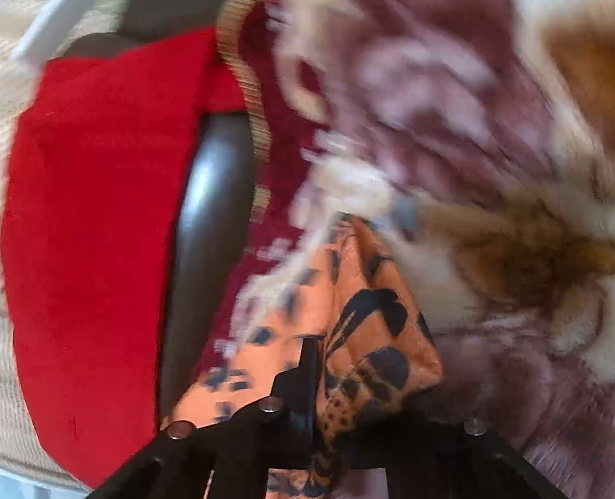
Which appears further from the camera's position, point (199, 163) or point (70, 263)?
point (70, 263)

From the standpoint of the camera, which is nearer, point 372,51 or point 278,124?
point 372,51

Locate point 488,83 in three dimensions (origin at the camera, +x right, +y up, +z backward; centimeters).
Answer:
(6.0, 5.8, -7.5)

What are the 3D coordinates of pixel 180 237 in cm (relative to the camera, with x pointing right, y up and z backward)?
(-15.5, 1.6, -33.7)

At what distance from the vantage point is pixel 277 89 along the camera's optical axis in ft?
0.723

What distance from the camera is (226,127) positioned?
0.313 metres

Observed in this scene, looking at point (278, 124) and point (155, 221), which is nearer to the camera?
point (278, 124)

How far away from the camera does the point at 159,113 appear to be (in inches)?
11.91

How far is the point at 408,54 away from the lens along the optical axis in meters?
0.096

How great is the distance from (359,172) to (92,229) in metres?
0.389

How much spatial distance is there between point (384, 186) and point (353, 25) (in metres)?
0.087

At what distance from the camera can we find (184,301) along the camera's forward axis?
1.153ft

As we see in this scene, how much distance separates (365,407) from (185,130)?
33.9 centimetres

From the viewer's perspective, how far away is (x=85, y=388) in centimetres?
44.2

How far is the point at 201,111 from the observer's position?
30.8 cm

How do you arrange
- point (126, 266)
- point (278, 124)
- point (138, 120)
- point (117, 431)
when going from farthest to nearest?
1. point (117, 431)
2. point (126, 266)
3. point (138, 120)
4. point (278, 124)

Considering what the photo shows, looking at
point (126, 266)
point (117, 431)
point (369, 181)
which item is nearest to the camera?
point (369, 181)

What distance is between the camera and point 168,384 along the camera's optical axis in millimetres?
384

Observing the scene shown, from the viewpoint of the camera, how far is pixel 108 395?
0.428m

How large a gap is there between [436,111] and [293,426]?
127 mm

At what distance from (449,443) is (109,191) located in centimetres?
43.4

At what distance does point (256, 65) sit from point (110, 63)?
0.262 metres

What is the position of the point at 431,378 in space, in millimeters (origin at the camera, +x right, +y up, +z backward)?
(33, -35, -69)
